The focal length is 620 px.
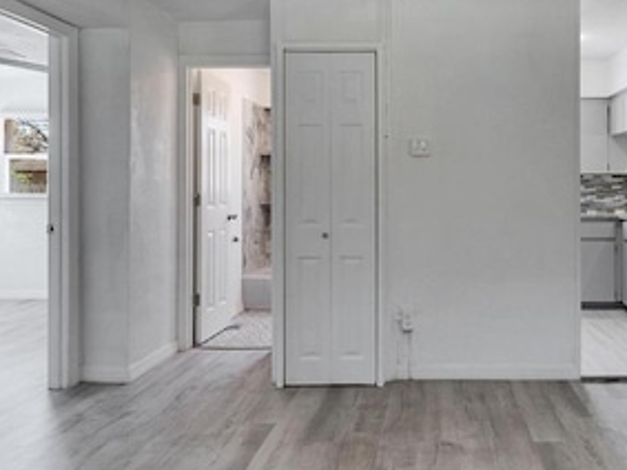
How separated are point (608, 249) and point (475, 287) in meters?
2.65

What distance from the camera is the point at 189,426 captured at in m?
3.34

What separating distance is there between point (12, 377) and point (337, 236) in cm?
230

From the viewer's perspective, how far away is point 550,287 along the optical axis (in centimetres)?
357

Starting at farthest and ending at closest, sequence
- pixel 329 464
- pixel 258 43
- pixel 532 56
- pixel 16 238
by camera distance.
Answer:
pixel 16 238
pixel 258 43
pixel 532 56
pixel 329 464

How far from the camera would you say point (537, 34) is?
348 centimetres

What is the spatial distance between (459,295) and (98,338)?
2.27 meters

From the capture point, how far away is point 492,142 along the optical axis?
142 inches

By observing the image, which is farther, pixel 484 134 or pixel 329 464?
pixel 484 134

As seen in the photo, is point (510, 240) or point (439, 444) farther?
point (510, 240)

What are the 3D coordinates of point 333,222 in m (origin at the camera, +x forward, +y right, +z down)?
(3.82, 0.15, -0.08)

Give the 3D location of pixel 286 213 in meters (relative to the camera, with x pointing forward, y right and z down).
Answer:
(3.85, -0.13, -0.14)

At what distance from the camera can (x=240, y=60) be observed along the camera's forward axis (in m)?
4.64

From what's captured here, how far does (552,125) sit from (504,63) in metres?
0.48

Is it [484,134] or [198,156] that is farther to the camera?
[198,156]

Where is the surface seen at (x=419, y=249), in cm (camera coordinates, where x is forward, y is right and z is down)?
(375, 67, 8)

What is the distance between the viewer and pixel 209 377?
415 centimetres

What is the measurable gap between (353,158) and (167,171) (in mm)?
1544

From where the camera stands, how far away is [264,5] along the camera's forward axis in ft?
13.7

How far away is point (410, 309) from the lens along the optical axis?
3.78 meters

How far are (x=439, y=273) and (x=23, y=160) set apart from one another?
5.59 m

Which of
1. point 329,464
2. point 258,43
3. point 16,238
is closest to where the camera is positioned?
point 329,464

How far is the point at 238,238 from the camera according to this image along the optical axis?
18.8ft
